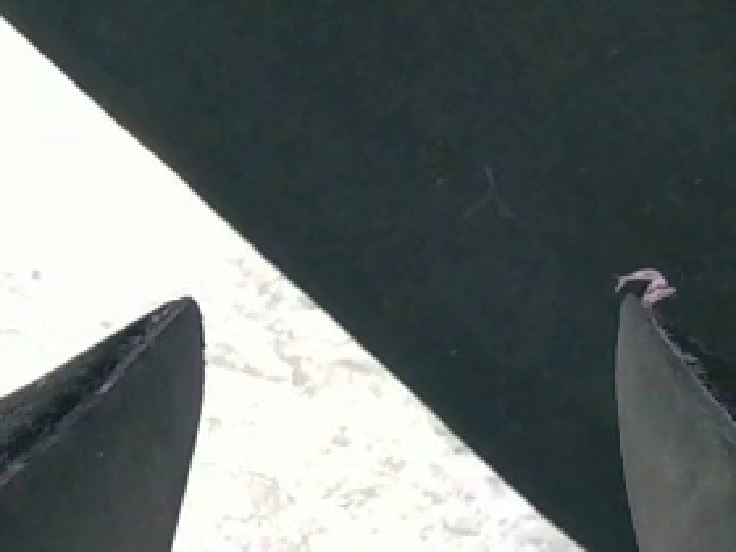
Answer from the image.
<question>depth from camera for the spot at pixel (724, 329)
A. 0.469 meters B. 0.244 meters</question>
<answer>B.</answer>
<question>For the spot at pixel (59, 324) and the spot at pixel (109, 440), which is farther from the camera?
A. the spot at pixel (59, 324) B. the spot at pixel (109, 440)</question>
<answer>A.</answer>
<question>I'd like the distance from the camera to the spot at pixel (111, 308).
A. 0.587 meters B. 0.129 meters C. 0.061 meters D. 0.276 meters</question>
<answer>D.</answer>
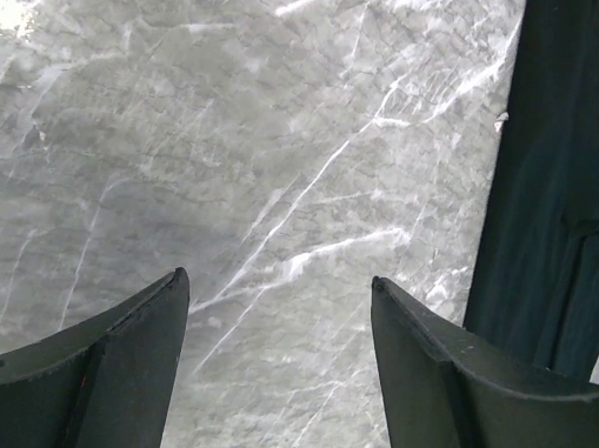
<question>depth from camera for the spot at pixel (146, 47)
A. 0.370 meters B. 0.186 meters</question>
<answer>B.</answer>
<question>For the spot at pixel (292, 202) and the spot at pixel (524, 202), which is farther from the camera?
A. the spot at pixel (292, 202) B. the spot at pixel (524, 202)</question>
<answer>B.</answer>
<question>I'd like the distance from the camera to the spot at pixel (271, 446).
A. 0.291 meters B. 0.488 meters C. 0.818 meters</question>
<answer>A.</answer>
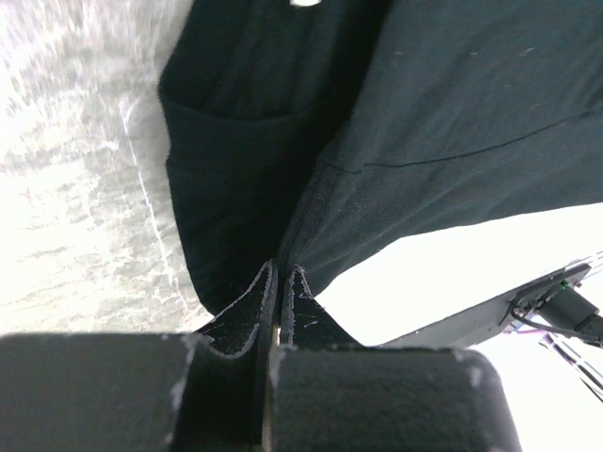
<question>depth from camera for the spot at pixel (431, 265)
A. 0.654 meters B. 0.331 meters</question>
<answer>B.</answer>
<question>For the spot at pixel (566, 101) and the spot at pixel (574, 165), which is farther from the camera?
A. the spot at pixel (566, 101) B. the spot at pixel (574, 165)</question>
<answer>B.</answer>
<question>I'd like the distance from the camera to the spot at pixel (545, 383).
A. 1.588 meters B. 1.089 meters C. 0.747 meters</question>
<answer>C.</answer>
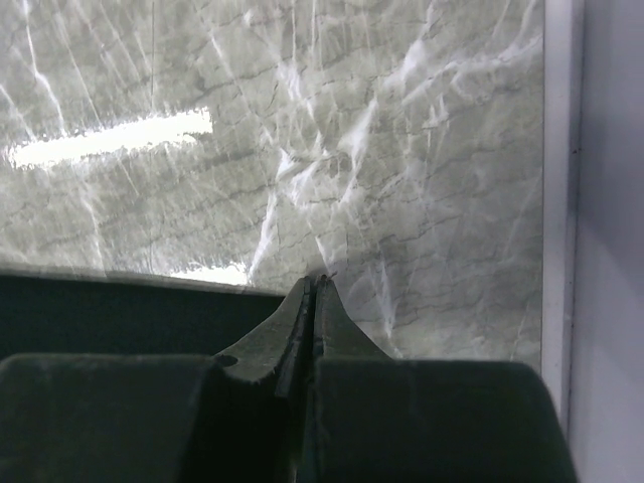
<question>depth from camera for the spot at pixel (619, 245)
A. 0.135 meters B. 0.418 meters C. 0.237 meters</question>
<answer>A.</answer>
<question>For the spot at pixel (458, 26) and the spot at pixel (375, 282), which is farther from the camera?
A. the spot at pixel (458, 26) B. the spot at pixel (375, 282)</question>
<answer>B.</answer>
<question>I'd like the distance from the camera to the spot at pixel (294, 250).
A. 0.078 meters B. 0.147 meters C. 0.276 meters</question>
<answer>B.</answer>
